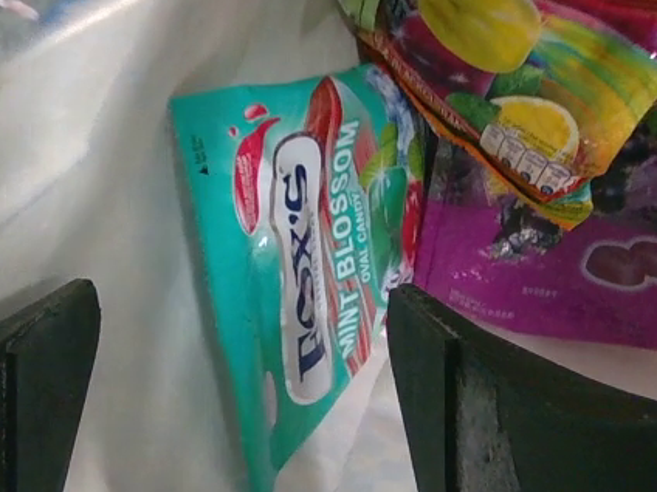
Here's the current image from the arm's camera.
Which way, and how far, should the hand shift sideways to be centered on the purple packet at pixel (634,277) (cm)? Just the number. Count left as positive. -16.1
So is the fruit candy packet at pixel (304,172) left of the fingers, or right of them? right
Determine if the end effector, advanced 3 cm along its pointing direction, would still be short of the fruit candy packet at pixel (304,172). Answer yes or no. yes
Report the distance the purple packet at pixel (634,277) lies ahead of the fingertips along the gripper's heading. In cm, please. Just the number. 6.4
